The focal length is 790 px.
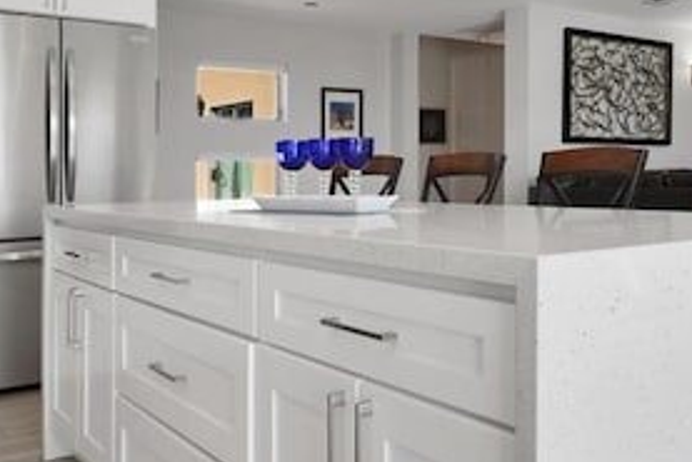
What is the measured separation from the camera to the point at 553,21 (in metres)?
6.68

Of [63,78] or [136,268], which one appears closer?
[136,268]

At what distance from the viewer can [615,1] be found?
6.67 meters

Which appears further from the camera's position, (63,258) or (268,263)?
(63,258)

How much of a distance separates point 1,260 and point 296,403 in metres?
2.75

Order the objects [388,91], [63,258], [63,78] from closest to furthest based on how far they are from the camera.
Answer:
[63,258], [63,78], [388,91]

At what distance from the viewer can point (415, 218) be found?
153cm

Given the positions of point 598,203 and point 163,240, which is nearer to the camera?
point 163,240

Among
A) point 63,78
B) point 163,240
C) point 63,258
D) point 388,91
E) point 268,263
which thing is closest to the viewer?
point 268,263

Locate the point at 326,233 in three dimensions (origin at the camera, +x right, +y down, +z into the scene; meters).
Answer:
(-0.03, 0.00, 1.21)

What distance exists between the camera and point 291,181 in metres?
2.13

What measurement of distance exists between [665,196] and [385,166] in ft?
9.83

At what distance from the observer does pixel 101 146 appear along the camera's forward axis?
153 inches

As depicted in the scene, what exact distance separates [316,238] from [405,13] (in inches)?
233

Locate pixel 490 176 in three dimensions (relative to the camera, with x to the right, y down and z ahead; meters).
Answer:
(0.54, -0.21, 2.89)

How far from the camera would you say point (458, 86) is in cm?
864

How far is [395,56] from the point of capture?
7.92 metres

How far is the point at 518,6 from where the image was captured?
653 cm

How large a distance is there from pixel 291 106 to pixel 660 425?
6.82 m

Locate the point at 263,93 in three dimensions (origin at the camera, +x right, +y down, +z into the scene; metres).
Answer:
(-0.75, -1.31, 7.54)

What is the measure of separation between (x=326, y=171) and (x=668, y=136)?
6593mm

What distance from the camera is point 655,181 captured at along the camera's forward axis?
5.66m

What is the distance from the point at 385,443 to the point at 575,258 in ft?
1.35
